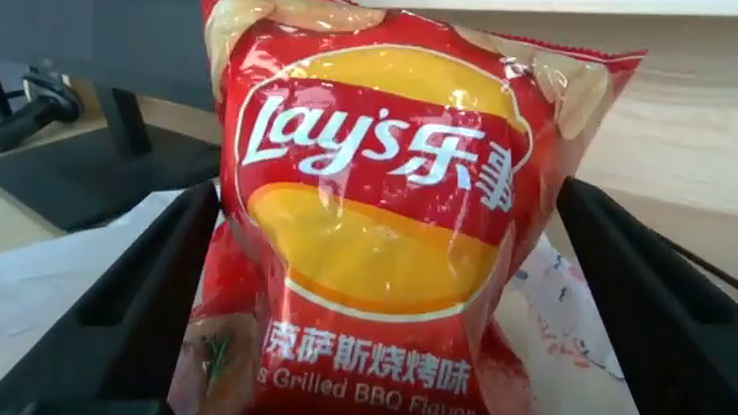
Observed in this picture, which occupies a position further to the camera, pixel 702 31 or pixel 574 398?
pixel 702 31

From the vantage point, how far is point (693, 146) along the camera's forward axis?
0.363m

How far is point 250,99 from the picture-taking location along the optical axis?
0.100m

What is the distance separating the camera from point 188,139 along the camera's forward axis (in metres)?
0.521

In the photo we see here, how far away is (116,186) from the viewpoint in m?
0.411

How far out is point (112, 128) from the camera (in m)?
0.463

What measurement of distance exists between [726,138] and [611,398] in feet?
0.963

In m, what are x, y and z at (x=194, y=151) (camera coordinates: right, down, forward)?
(-0.196, -0.063, 0.487)

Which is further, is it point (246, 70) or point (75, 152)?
point (75, 152)

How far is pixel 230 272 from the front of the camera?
0.118 m

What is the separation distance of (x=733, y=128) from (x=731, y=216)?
0.076m

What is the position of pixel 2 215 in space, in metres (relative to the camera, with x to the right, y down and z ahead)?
(-0.325, 0.007, 0.379)

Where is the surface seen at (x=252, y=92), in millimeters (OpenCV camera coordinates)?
(-27, -26, 100)

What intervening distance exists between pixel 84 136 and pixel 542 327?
0.553m

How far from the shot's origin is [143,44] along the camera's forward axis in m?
0.310

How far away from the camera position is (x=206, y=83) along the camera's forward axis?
0.277 metres

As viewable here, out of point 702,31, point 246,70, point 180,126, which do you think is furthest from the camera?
point 180,126

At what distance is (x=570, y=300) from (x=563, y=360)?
1.00 inches

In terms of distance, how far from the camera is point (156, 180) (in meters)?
0.419

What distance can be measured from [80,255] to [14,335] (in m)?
0.043

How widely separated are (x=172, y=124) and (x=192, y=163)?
147mm

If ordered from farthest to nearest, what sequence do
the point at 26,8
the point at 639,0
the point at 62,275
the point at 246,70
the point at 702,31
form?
the point at 26,8
the point at 702,31
the point at 639,0
the point at 62,275
the point at 246,70

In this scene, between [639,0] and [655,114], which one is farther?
[655,114]
